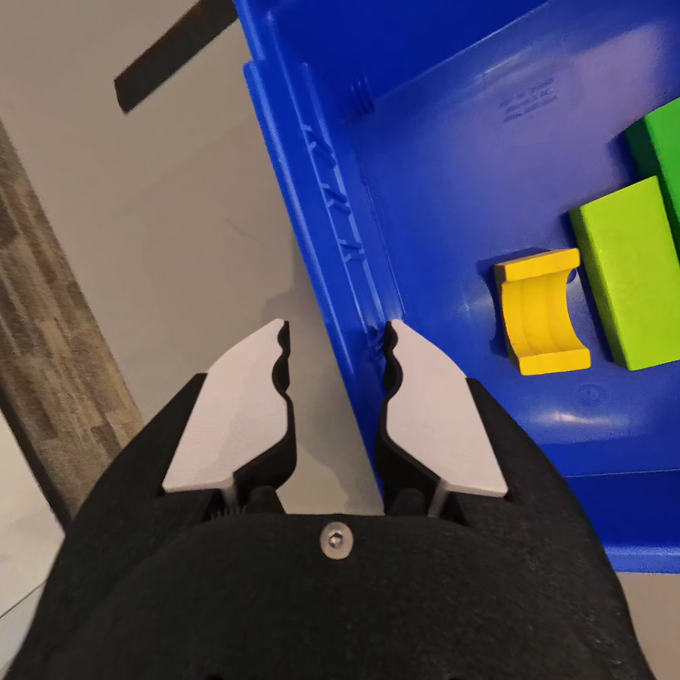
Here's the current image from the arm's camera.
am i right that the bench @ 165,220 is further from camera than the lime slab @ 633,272 Yes
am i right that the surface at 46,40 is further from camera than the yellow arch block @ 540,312 Yes
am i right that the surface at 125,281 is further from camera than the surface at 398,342 Yes
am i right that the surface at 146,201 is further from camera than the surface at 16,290 No
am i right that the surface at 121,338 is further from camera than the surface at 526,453 Yes
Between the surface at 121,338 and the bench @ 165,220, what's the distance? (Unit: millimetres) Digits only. 131
